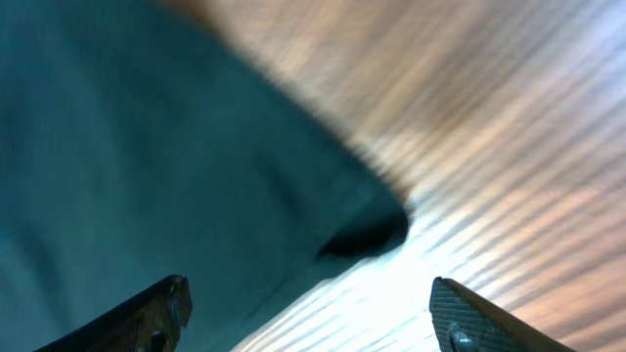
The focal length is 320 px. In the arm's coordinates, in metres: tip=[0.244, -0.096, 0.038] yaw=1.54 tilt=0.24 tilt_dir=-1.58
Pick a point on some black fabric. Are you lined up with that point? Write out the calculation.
Black fabric: pixel (174, 175)
Where the gripper would land: (337, 208)
Offset right in the image: about -0.080 m
Offset up in the image: about 0.007 m
Image right, in the arm's axes = (cos(yaw), sin(yaw)) = (cos(1.54), sin(1.54)) = (0.031, 1.000)
Image up, in the arm's axes = (-sin(yaw), cos(yaw)) = (-1.000, 0.031)
Move = offset right * image right + offset up * image up = -0.080 * (0.031, 1.000) + 0.007 * (-1.000, 0.031) = (-0.009, -0.080) m
Goal = tip + move = (0.244, -0.096) + (-0.009, -0.080) = (0.235, -0.176) m
Distance to move = sqrt((-0.009)^2 + (-0.080)^2) = 0.081 m
Lined up (within 0.02 m)? 0.081 >= 0.02, so no
